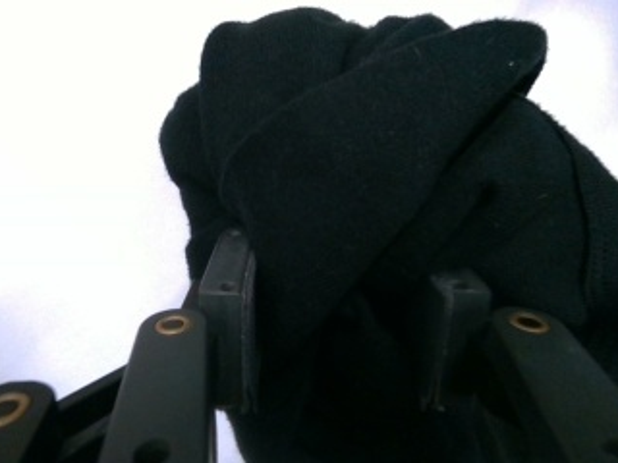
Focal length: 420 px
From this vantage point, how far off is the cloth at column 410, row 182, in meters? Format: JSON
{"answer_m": 0.077}
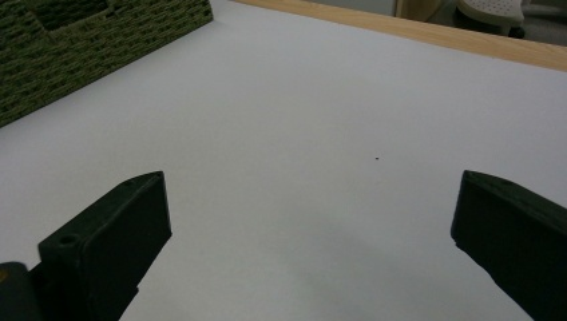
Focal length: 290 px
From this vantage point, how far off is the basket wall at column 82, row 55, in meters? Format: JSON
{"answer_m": 0.378}
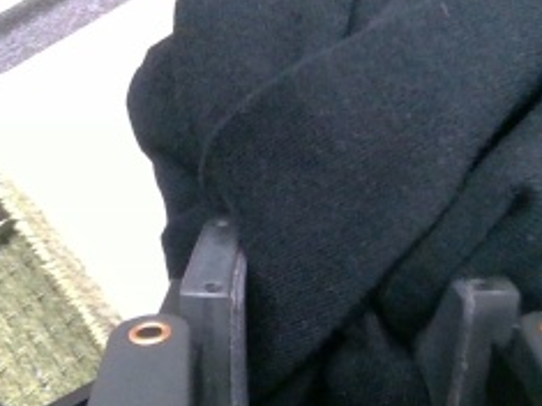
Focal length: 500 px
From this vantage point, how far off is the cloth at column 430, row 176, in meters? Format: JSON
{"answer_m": 0.075}
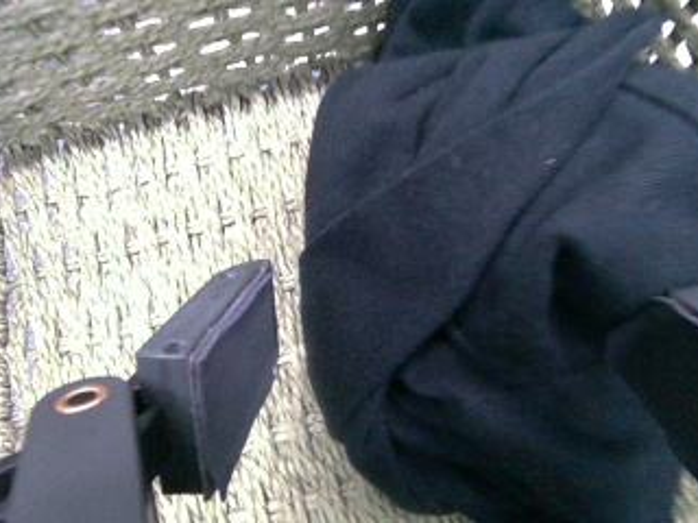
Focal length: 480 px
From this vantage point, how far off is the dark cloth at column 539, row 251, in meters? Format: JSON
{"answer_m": 0.104}
